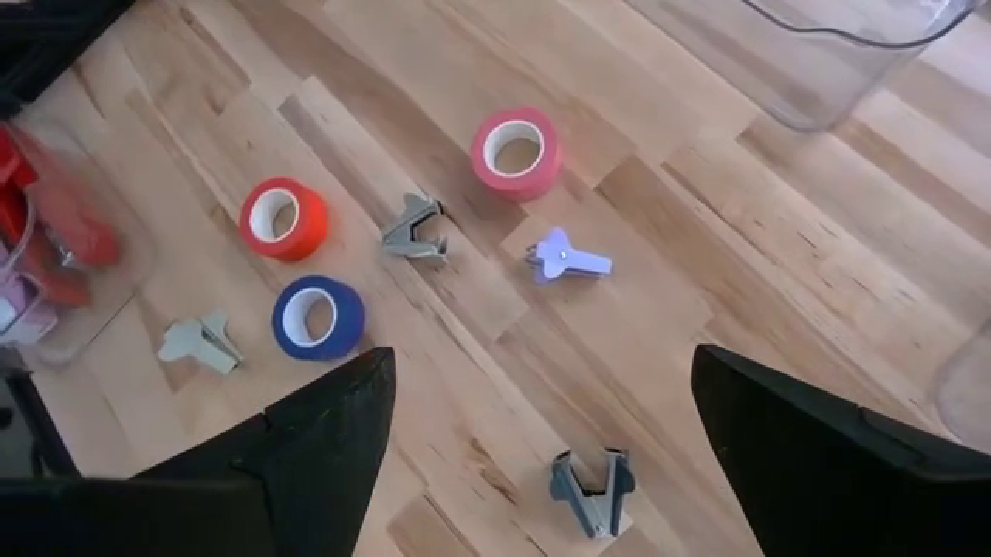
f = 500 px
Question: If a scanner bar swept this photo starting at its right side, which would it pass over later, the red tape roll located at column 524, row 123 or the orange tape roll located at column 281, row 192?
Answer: the orange tape roll

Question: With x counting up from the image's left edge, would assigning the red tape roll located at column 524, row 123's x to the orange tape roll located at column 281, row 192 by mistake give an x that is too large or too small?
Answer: too large

